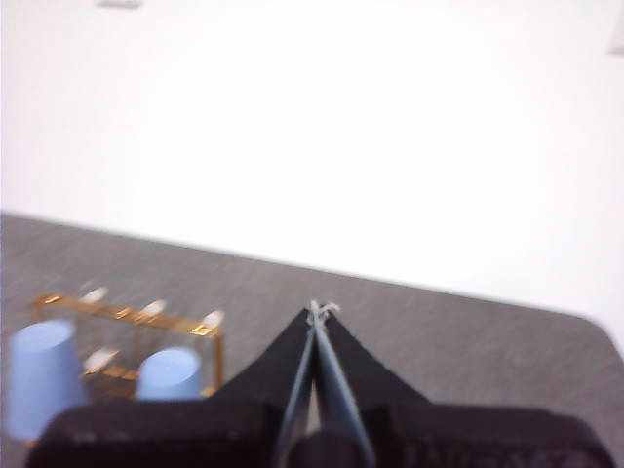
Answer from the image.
From the spot at pixel (546, 349) to the cup rack near (127, 314) it is 66.6 centimetres.
distance from the spot at pixel (541, 225) to the spot at pixel (514, 25) is roughly 34.5 centimetres
The camera's distance to the spot at pixel (546, 349) is greater than its distance to the cup rack near (127, 314) by 26.1 centimetres.
